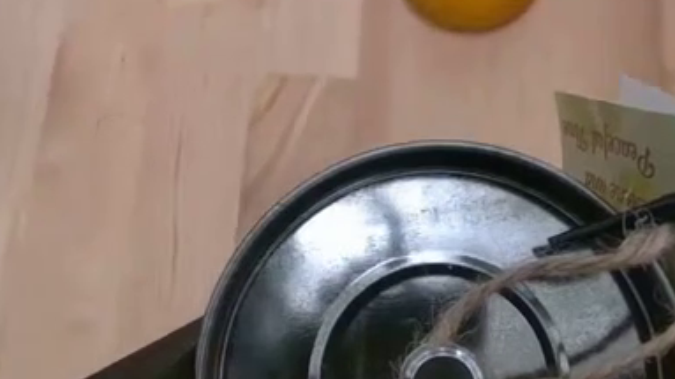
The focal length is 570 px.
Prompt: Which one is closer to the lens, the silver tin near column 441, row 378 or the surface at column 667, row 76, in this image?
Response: Between the silver tin near column 441, row 378 and the surface at column 667, row 76, the one closer to the camera is the silver tin near column 441, row 378.

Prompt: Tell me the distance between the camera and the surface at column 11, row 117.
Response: The distance from the camera to the surface at column 11, row 117 is 0.272 m.

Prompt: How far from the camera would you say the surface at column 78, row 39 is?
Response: The surface at column 78, row 39 is at a depth of 0.280 m.

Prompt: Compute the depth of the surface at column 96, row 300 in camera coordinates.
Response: Measured from the camera, the surface at column 96, row 300 is 0.249 m away.

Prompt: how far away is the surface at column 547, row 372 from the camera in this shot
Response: Relative to the camera, the surface at column 547, row 372 sits at a depth of 0.084 m.

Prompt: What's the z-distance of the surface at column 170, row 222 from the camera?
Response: Along the camera's viewing axis, the surface at column 170, row 222 is 0.254 m out.

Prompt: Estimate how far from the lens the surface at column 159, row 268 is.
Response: The surface at column 159, row 268 sits 0.250 m from the camera.

